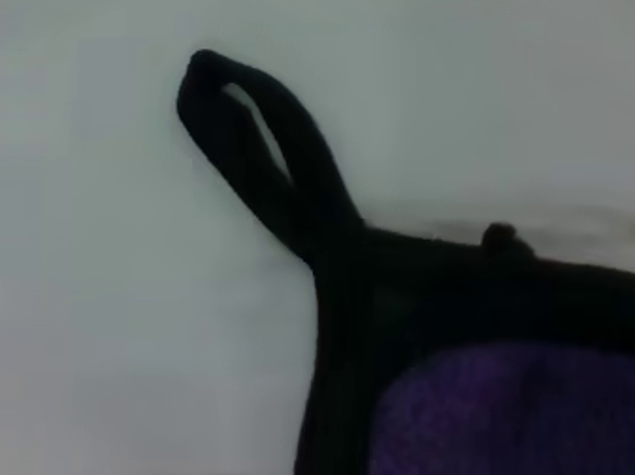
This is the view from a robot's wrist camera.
**Grasp planning: width of the strap at pixel column 302, row 204?**
2.5 cm

**The strap at pixel column 302, row 204 is how far from the camera?**
26.7 cm

**Please tell me how long the strap at pixel column 302, row 204 is.**
5.4 cm

